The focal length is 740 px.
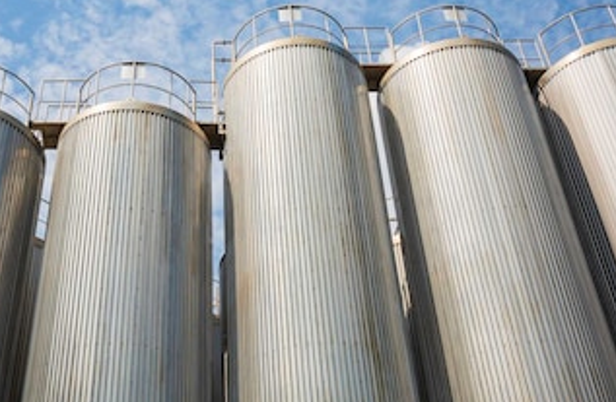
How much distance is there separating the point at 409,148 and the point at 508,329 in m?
7.18

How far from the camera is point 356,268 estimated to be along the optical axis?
20114mm

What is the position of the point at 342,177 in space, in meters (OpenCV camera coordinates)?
(0.97, -0.67, 21.80)

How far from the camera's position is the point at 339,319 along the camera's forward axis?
1897 centimetres

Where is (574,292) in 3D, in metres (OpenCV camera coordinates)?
(6.92, 2.41, 20.67)

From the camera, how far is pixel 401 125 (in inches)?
1004

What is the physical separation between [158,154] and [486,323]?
421 inches

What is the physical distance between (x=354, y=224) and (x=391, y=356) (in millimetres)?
3846

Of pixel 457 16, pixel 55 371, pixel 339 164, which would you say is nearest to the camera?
pixel 55 371

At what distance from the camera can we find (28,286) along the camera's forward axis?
77.1ft

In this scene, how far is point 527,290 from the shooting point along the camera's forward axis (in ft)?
66.4

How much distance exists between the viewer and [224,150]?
26.2 metres

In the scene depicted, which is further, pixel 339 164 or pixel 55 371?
pixel 339 164

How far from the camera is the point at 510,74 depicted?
25466 millimetres

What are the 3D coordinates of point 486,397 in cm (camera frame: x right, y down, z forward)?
(437, 488, 1917)

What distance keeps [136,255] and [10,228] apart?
504 cm

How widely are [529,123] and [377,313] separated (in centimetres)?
873

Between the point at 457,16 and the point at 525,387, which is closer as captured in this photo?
the point at 525,387

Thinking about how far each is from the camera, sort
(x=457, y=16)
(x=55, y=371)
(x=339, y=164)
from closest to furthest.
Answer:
(x=55, y=371) → (x=339, y=164) → (x=457, y=16)

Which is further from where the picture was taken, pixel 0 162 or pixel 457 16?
pixel 457 16

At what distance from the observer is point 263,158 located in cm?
2223

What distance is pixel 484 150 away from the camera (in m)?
22.9

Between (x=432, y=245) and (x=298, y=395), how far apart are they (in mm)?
6829
